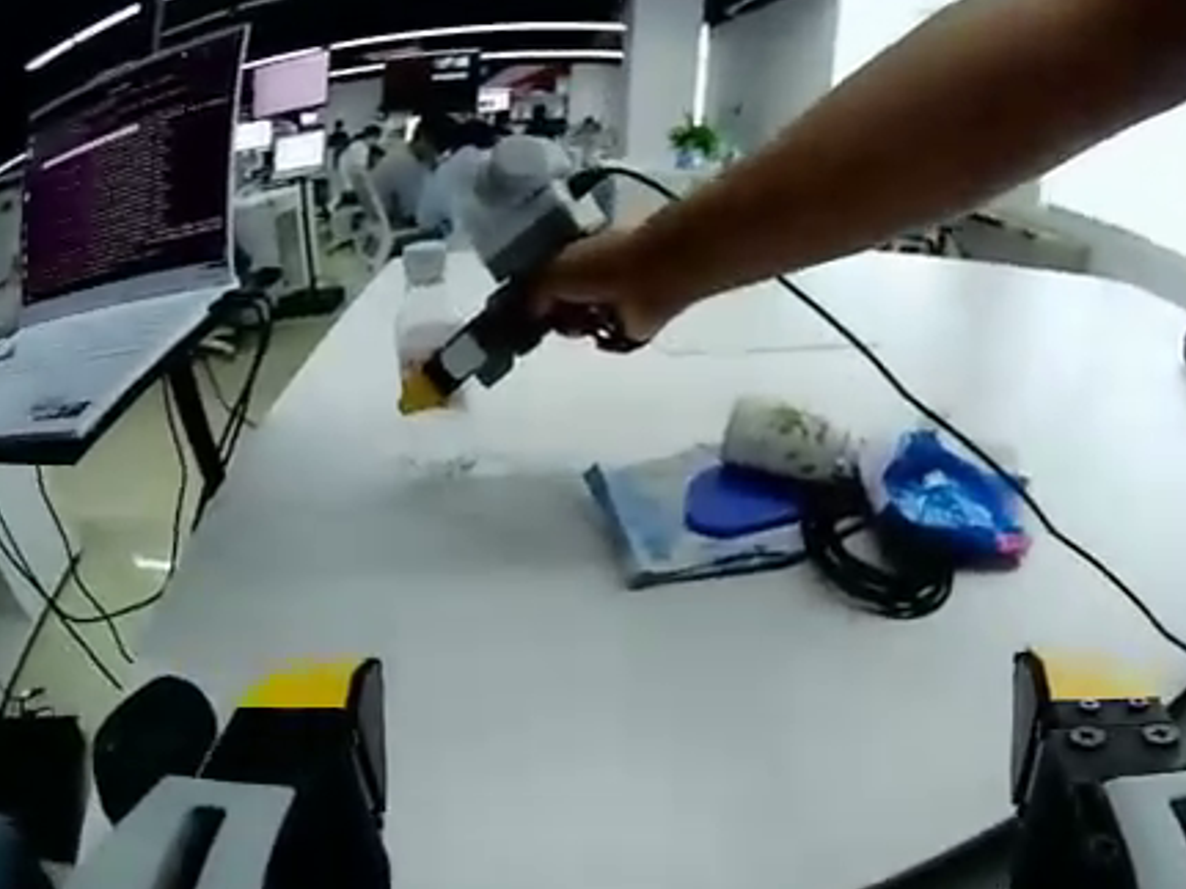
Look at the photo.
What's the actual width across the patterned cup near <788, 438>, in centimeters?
5.1 cm
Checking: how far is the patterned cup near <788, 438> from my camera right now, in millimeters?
401 mm
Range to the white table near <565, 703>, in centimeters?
26.4 cm
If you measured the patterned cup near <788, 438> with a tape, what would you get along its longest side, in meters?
0.095 m
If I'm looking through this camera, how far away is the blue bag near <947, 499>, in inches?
14.8 in
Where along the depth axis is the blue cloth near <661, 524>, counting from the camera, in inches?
15.1 in
